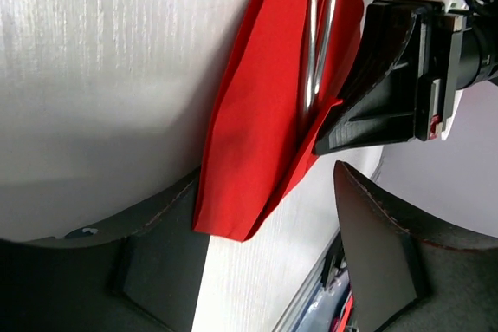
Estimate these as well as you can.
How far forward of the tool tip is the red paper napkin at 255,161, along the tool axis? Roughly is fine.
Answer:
Roughly 0.02 meters
